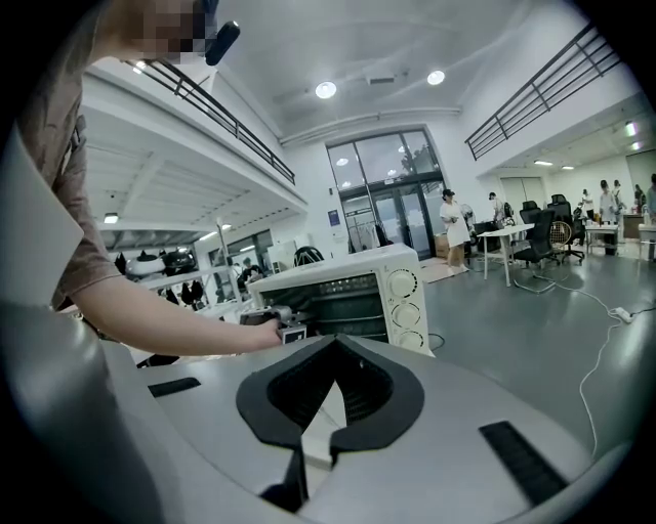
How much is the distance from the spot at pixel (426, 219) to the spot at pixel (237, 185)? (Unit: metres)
4.66

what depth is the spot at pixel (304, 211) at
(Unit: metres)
4.24

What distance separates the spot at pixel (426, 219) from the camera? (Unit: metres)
4.00

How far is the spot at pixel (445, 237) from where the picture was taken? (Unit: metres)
3.63

